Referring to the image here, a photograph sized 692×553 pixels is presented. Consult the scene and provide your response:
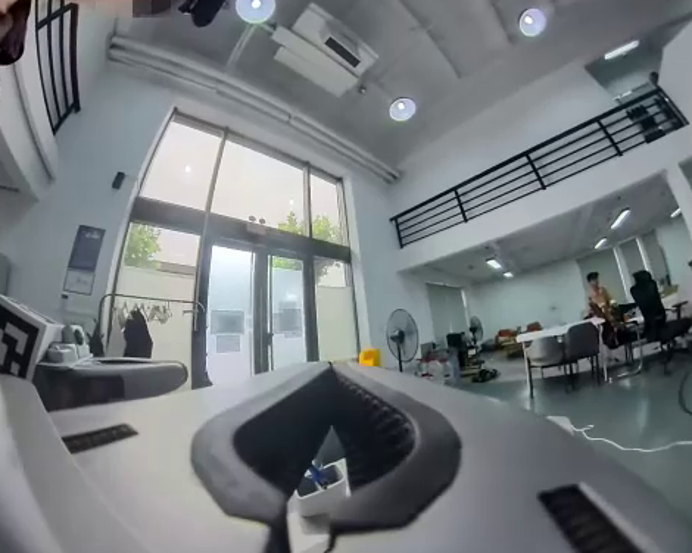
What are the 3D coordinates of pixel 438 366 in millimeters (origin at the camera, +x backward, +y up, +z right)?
(-3606, -1590, 1595)

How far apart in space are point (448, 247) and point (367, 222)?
5.304ft

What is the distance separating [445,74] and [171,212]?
536.2 centimetres

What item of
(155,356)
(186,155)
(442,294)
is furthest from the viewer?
(442,294)

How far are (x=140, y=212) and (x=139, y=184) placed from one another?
1.076ft

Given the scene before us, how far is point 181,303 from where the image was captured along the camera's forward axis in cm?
203.4

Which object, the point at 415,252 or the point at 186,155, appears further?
the point at 415,252

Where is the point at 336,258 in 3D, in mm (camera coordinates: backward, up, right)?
(-3831, 320, -167)

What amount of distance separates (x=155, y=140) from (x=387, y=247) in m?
4.328

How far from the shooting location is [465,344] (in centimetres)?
509.0

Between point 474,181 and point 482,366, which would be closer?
point 474,181

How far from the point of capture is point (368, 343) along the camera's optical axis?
11.682 ft

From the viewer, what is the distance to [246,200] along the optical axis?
2.932 metres

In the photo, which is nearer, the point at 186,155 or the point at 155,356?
the point at 155,356

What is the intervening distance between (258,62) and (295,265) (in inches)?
142.54

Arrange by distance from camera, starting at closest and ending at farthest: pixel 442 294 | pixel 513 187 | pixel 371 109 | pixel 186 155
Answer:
pixel 186 155
pixel 513 187
pixel 371 109
pixel 442 294

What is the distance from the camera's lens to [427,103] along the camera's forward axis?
3.862 metres

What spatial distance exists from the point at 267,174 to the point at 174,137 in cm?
155.2

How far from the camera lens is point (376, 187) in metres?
4.852

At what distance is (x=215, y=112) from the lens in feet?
8.227

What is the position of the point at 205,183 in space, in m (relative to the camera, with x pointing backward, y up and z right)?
(-2.521, 1.249, -1.920)

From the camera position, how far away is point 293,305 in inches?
121.13

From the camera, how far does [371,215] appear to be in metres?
4.449
